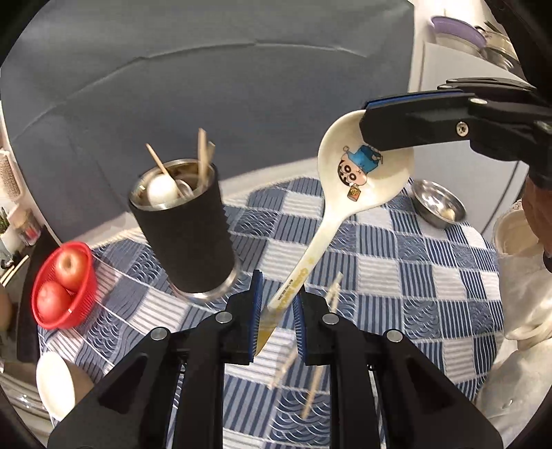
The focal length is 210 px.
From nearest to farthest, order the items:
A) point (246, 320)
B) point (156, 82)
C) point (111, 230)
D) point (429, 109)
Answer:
point (429, 109), point (246, 320), point (156, 82), point (111, 230)

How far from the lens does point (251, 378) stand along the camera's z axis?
198mm

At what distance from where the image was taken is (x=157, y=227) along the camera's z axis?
18.4 cm

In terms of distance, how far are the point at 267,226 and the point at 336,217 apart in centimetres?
29.1

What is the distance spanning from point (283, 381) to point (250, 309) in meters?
0.185

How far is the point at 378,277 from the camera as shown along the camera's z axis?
30.0 cm

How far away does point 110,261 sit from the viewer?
31.2 cm

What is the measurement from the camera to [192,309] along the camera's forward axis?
0.863ft

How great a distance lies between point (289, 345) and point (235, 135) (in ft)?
1.345

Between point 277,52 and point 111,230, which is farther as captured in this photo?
point 111,230

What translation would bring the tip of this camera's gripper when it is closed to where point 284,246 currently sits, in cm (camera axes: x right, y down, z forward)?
(1.5, 0.1, 22.1)

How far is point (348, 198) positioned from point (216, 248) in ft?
0.614

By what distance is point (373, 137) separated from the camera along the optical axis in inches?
2.81

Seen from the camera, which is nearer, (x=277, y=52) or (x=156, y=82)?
(x=156, y=82)

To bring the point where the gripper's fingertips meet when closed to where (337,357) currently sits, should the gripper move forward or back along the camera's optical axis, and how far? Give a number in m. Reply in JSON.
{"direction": "back", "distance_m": 0.072}

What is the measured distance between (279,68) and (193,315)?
19.04 inches

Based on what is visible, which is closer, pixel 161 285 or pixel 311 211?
pixel 161 285

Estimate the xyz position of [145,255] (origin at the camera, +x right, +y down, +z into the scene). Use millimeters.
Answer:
(-236, 55, 331)

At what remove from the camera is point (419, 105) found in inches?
2.11

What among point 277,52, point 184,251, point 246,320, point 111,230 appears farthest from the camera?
point 111,230

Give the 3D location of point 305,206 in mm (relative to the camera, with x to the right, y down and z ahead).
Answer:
(61, -38, 426)

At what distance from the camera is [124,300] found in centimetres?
25.9

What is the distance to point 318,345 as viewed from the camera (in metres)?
0.068

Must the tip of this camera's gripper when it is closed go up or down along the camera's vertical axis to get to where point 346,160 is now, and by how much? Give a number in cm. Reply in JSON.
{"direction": "up", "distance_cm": 6.4}

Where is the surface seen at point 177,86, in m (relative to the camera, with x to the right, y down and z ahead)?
(-0.182, -0.258, 0.302)

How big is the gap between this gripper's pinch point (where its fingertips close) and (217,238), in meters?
0.129

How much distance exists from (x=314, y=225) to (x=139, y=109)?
1.324ft
